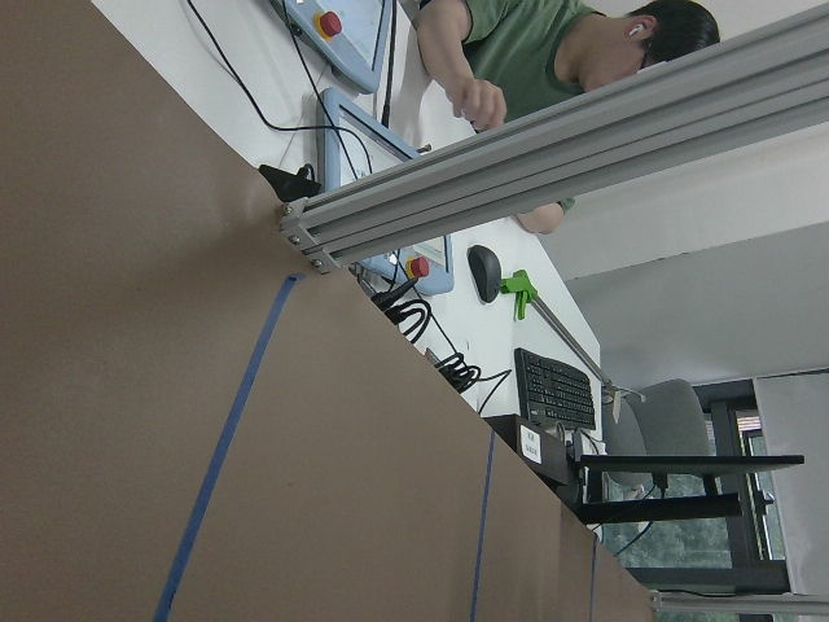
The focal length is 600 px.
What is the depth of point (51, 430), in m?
0.33
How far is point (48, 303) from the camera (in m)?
0.34
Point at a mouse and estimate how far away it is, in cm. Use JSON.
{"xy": [485, 264], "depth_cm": 109.2}
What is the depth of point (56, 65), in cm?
37.8
